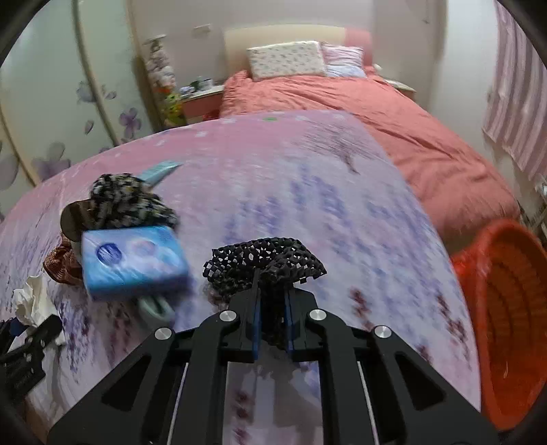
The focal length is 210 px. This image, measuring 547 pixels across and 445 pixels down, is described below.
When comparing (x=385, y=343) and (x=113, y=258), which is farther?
(x=113, y=258)

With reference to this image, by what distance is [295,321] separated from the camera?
0.07 m

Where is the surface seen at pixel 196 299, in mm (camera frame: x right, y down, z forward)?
(-54, 53, 134)

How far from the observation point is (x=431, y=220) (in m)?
0.47

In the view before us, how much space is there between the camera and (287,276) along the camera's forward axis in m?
0.10

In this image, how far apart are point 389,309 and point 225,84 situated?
73.85 inches

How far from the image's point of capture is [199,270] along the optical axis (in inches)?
5.86

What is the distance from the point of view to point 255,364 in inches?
4.12

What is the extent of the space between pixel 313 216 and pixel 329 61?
202.7cm

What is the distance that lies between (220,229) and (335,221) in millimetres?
95

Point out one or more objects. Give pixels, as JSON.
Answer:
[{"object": "black mesh net", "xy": [264, 259]}]

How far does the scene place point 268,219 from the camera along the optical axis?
17.7 centimetres

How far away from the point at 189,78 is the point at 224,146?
2052 millimetres

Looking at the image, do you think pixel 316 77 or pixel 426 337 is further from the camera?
pixel 316 77

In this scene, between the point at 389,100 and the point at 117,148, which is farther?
the point at 389,100

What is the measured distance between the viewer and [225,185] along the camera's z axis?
8.27 inches

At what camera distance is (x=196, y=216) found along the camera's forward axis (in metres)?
0.18

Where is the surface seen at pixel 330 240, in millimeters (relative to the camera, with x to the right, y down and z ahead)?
(44, 13, 159)
